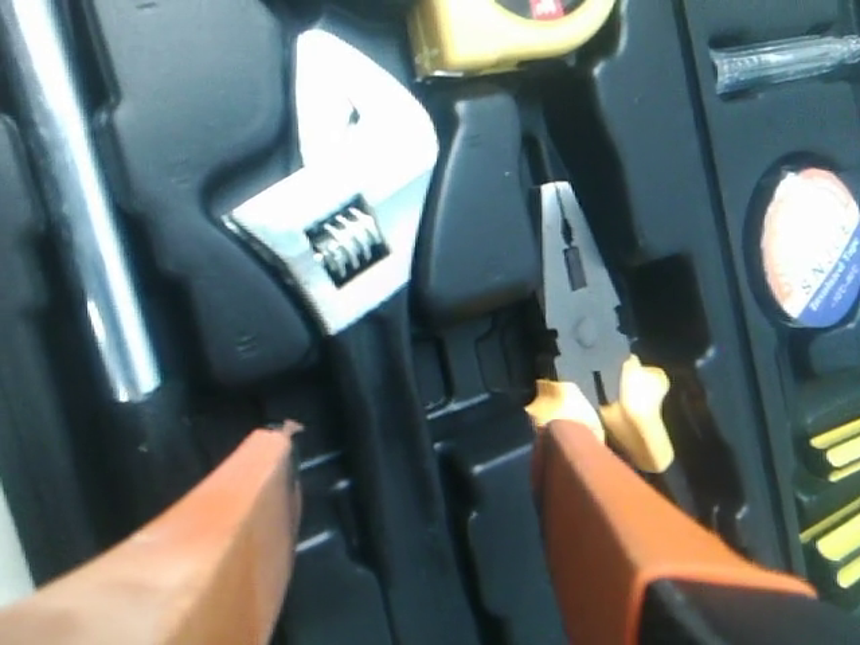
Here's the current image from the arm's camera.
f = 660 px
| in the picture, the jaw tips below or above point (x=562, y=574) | above |
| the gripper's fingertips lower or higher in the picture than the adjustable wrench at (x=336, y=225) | lower |
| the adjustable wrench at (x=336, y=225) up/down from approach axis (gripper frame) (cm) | up: 4 |
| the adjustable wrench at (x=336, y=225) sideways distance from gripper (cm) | left: 2 |
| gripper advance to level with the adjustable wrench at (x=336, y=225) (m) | 0.03 |
